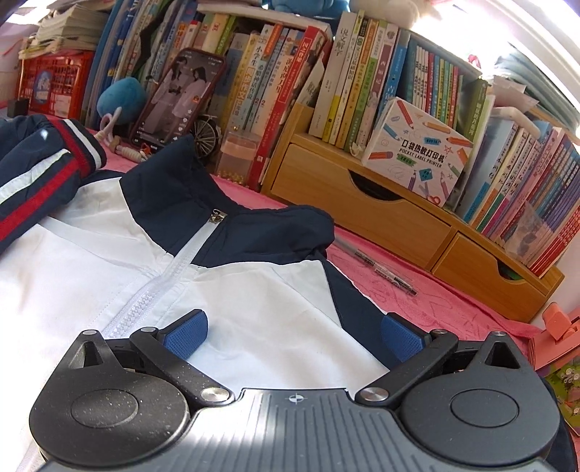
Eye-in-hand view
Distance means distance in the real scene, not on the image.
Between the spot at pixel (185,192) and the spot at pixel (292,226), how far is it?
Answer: The distance is about 4.1in.
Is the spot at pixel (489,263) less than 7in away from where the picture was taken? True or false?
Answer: false
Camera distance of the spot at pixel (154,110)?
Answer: 11.8in or so.
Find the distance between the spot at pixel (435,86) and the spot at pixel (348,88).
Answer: They're about 5.1in apart.
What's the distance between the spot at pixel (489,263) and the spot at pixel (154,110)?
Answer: Around 20.2in.
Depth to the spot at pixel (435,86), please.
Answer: Depth: 11.9in.
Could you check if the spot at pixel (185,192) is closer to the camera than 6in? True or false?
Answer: false
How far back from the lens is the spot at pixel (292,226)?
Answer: The depth is 8.5in.
